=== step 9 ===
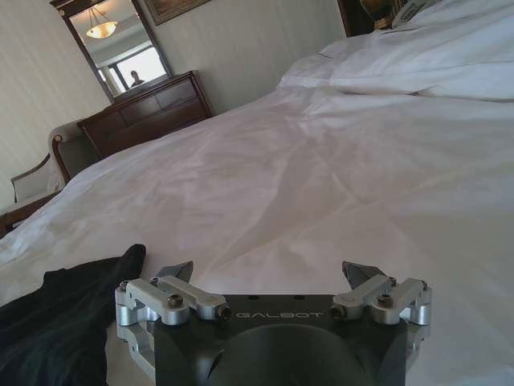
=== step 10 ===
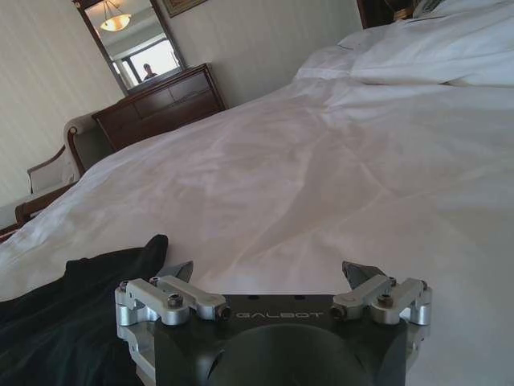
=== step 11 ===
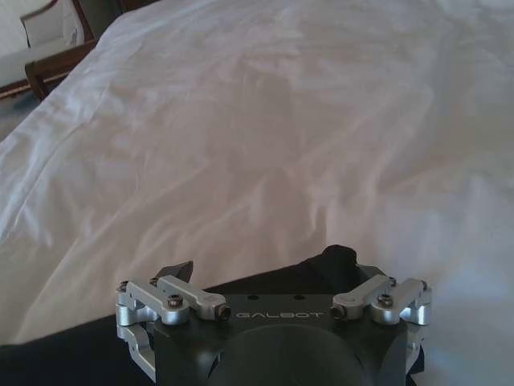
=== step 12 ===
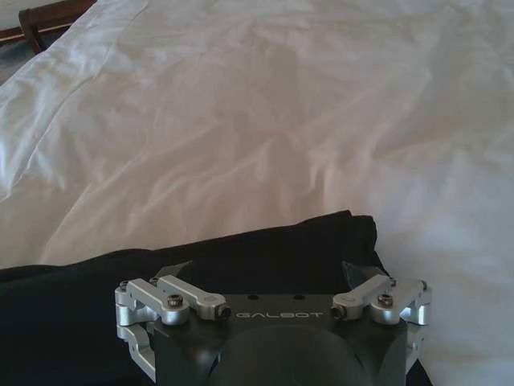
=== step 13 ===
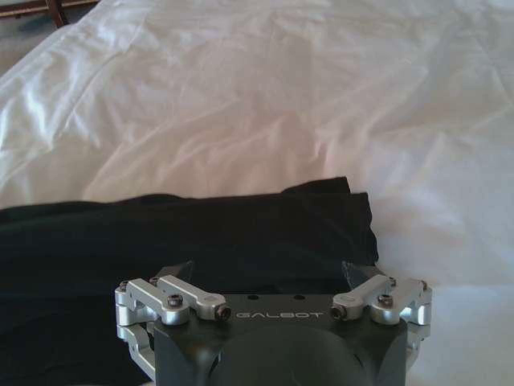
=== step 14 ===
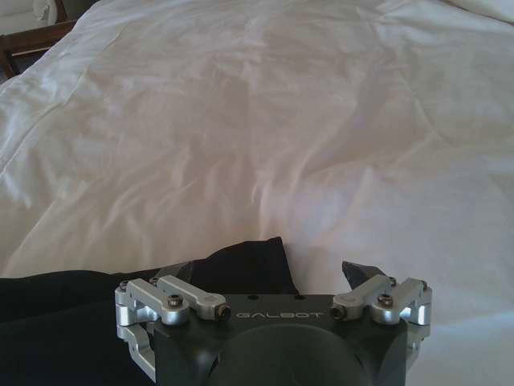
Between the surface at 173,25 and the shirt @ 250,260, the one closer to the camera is the shirt @ 250,260.
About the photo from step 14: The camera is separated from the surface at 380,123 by 0.43 m.
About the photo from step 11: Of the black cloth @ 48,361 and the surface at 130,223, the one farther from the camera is the surface at 130,223.
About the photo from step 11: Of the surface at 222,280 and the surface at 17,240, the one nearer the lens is the surface at 222,280.
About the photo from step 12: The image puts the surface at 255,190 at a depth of 0.33 m.
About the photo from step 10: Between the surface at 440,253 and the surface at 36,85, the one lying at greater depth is the surface at 36,85.
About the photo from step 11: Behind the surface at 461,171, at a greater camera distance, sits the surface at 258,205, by 0.06 m.
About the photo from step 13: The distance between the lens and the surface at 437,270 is 0.26 m.
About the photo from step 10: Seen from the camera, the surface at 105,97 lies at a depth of 3.20 m.
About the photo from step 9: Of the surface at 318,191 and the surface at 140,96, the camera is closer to the surface at 318,191.
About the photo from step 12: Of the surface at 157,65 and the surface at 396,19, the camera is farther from the surface at 157,65.
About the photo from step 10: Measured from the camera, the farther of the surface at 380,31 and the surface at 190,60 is the surface at 190,60.
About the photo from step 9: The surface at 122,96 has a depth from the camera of 3.15 m.
